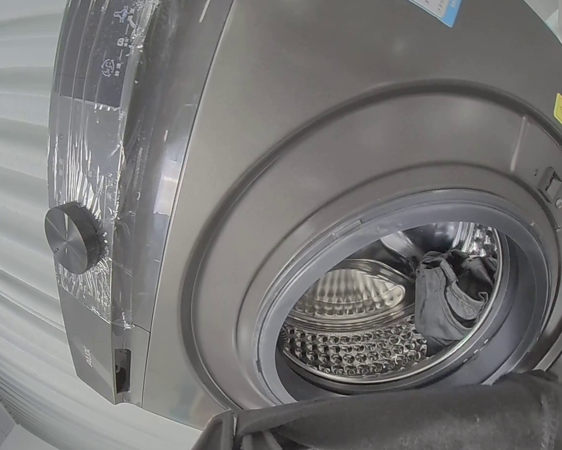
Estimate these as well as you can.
Prompt: depth of the spot at pixel (x=15, y=397)
(in centimetres) Just the number.
Response: 136.5

Prompt: depth of the spot at pixel (x=318, y=156)
(in centimetres) Just the number.
Response: 16.0

Prompt: depth of the spot at pixel (x=173, y=388)
(in centimetres) Just the number.
Response: 25.3

Prompt: depth of the spot at pixel (x=161, y=295)
(in centimetres) Just the number.
Response: 19.2

Prompt: depth of the spot at pixel (x=433, y=289)
(in centimetres) Just the number.
Response: 39.7

Prompt: depth of the spot at pixel (x=356, y=205)
(in centimetres) Just the number.
Response: 17.4

Prompt: How far away from the viewer does the spot at pixel (x=329, y=169) sit? (in centimetres) Just the number.
Response: 16.4

